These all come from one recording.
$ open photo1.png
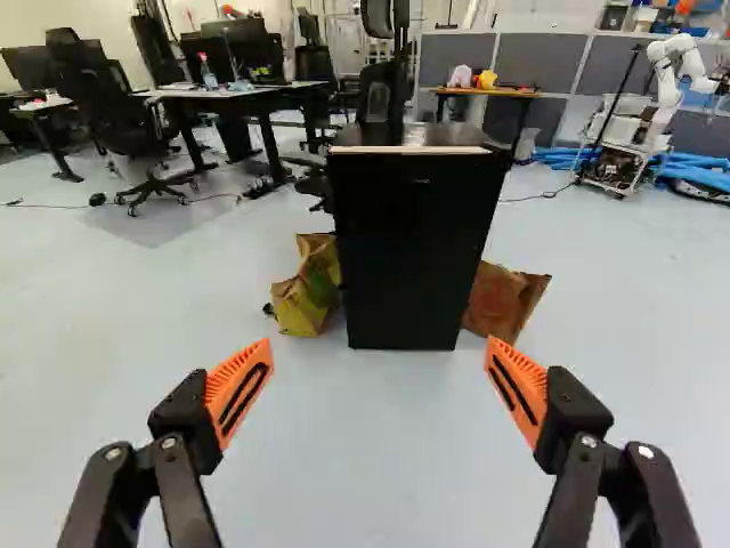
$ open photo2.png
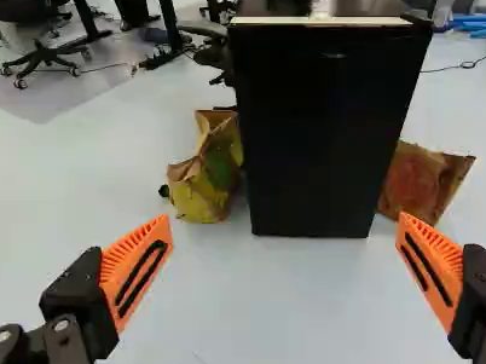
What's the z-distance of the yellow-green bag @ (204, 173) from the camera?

Approx. 1136 mm

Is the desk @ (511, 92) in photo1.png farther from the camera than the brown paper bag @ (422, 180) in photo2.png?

Yes

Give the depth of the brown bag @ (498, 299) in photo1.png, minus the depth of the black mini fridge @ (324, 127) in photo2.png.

351 mm

